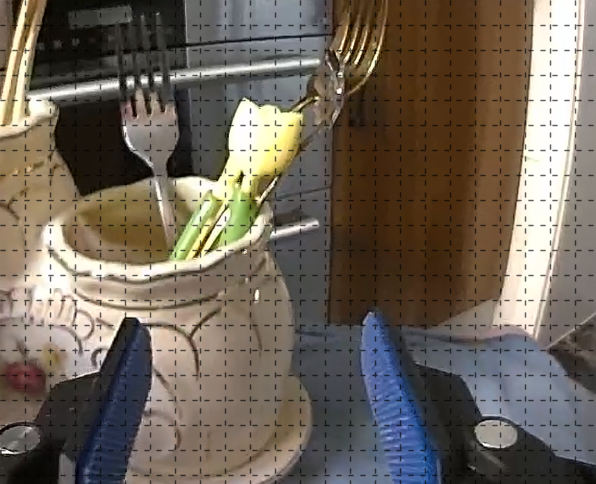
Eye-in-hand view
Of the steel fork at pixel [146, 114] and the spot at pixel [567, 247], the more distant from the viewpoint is the spot at pixel [567, 247].
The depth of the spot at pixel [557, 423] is 25 cm.
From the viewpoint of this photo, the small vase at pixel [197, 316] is 18 cm away.
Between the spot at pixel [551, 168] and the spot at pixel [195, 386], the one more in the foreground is the spot at pixel [195, 386].
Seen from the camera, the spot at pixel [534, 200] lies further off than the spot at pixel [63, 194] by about 81 cm.
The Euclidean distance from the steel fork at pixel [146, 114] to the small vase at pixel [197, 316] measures 10 cm.
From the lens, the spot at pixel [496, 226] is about 105 cm away.
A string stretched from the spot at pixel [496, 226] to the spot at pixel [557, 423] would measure 85 cm.
